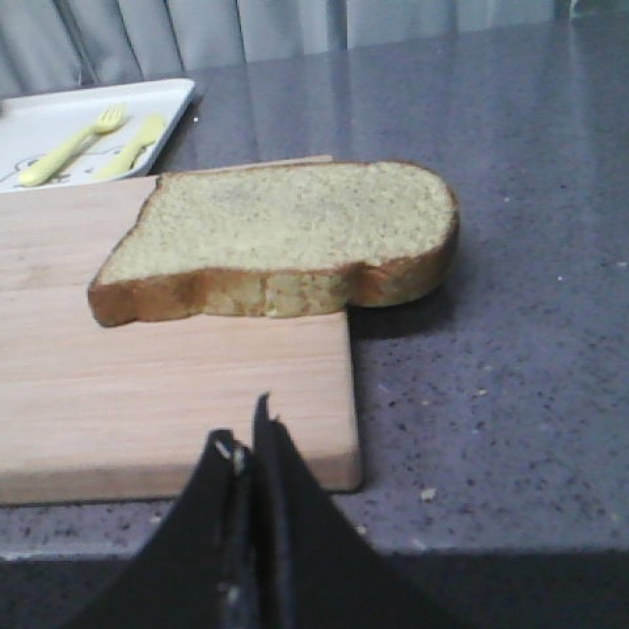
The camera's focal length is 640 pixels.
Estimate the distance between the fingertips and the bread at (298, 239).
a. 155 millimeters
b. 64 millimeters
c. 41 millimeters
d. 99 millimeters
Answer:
a.
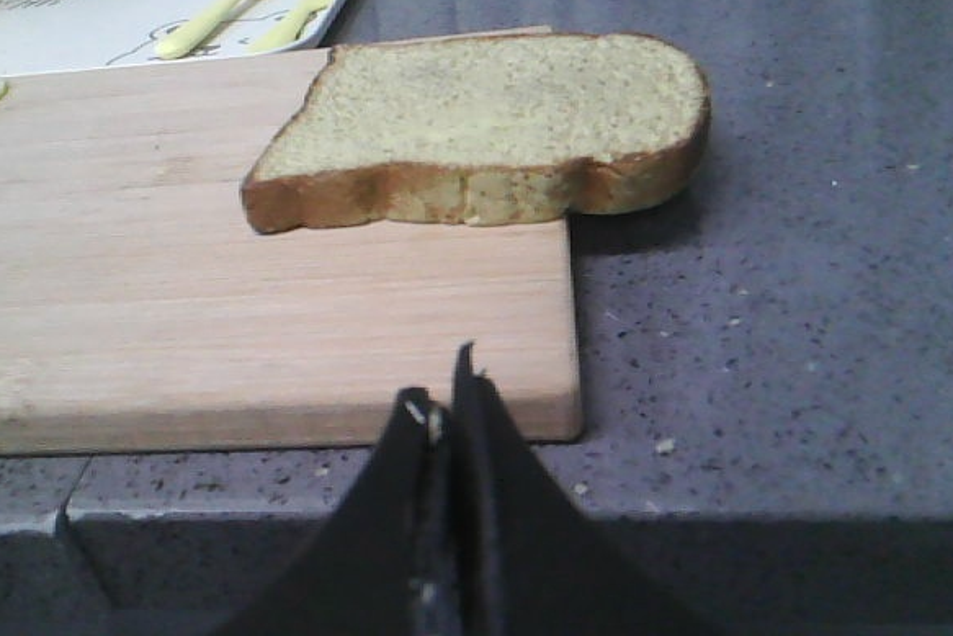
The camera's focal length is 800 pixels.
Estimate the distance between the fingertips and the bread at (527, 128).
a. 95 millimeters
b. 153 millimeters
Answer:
b.
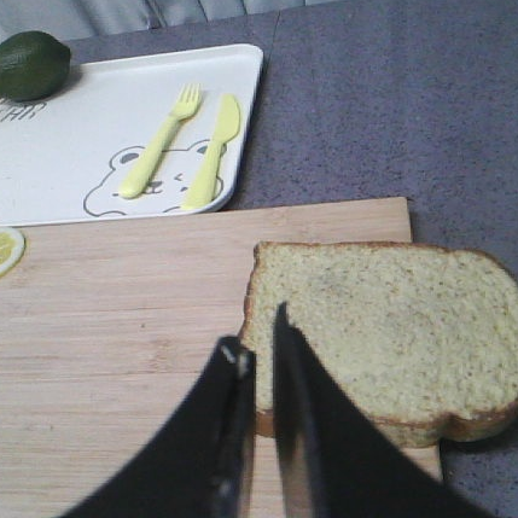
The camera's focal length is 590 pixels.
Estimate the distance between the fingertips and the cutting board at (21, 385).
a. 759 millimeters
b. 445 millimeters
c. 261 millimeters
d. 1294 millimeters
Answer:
c.
